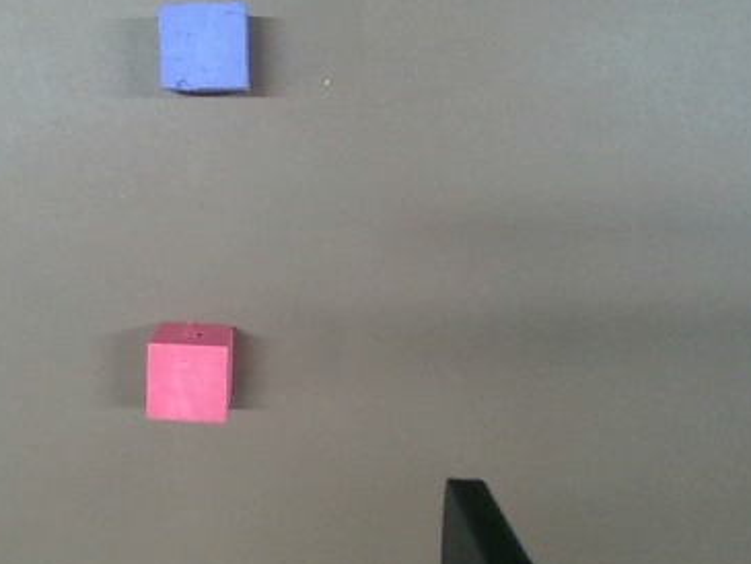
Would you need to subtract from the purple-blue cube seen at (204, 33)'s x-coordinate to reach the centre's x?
no
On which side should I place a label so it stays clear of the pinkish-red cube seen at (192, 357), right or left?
right
